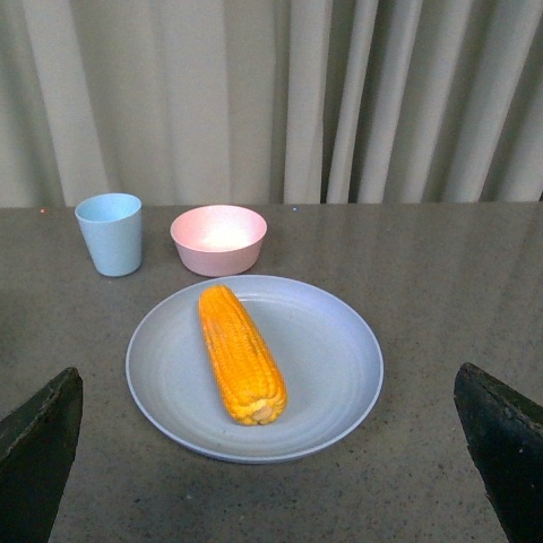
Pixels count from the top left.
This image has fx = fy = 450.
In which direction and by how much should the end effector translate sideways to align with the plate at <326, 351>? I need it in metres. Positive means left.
-0.084
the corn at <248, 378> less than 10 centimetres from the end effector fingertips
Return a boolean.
false
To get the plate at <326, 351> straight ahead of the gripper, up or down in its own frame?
down
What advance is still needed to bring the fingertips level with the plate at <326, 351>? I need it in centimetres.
26.3
